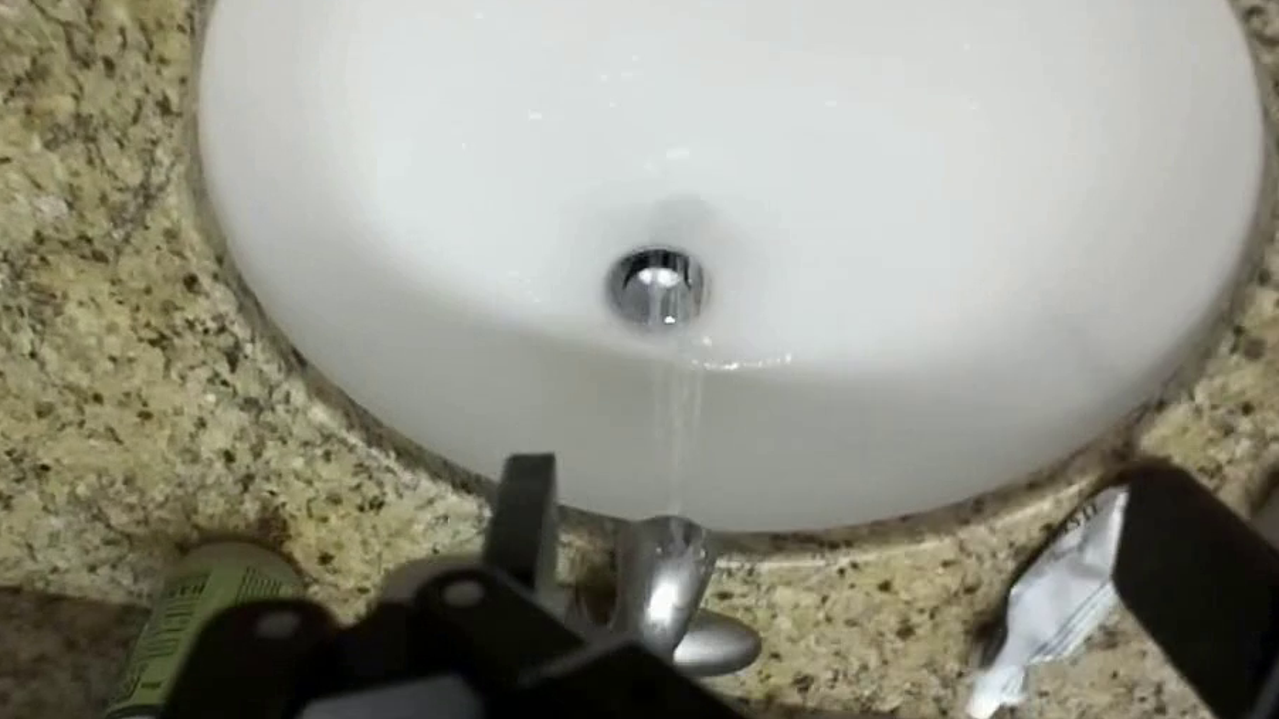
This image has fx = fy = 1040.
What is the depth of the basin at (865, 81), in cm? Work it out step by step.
Real size ≈ 40.1 cm
Edge pixels: (207, 194), (1265, 194)
Apparent size = 1265 - 207 = 1058 px
Depth = focal length * real size / apparent size = 1040 * 40.1 / 1058 = 39.4 cm
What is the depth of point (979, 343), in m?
0.444
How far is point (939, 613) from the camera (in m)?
0.541
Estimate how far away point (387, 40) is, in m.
0.364
